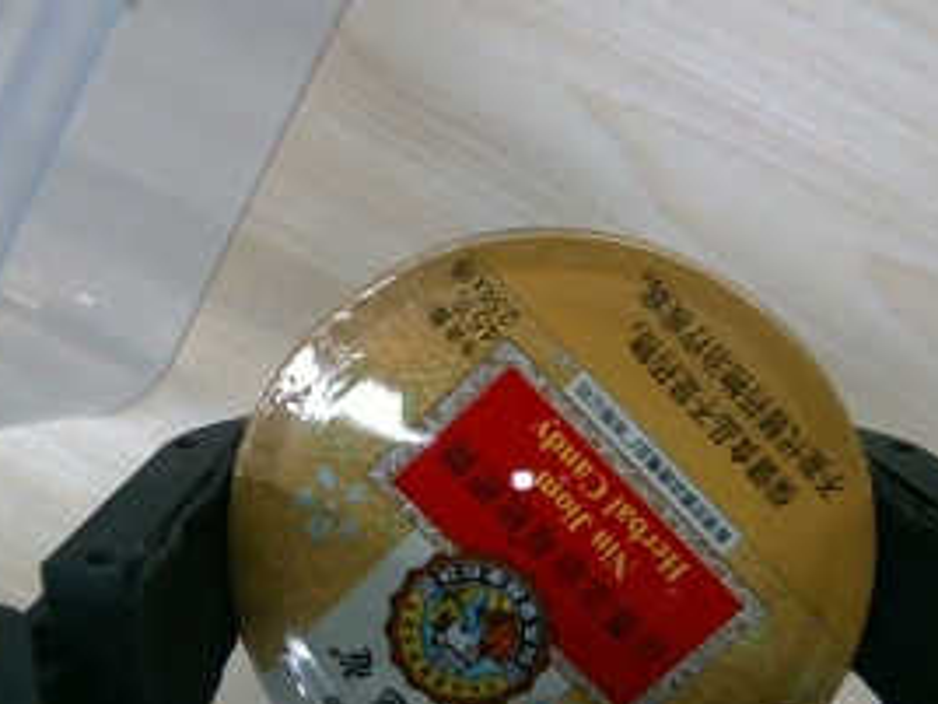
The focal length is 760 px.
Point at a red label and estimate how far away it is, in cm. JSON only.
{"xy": [509, 481], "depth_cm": 7.7}
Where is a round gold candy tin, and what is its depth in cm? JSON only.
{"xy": [551, 516], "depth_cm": 7.8}
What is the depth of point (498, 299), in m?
0.08
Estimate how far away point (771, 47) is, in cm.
19.0
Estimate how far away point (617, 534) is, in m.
0.08
